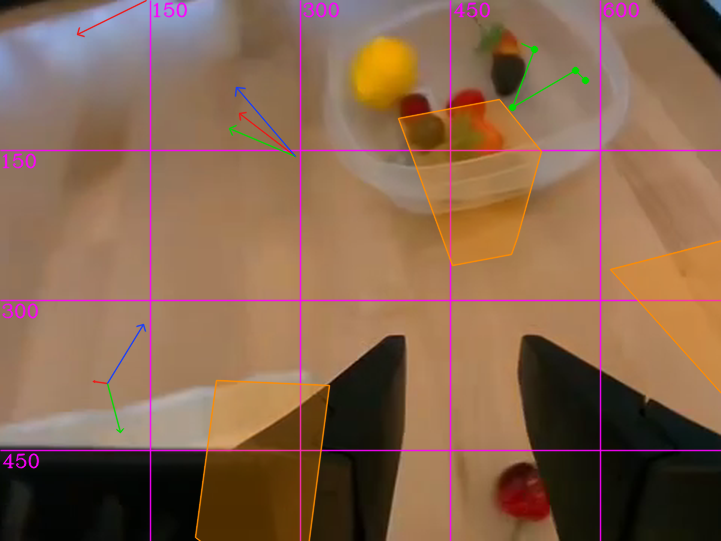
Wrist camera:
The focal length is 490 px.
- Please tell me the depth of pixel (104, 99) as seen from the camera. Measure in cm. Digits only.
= 42.5
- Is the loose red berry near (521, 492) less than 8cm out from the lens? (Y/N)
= N.
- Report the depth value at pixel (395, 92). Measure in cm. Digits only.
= 32.2
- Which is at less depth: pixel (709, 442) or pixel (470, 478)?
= pixel (709, 442)
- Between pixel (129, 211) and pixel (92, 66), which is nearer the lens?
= pixel (129, 211)
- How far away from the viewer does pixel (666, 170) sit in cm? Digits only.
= 27.6
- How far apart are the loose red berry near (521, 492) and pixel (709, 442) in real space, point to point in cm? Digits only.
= 15.7
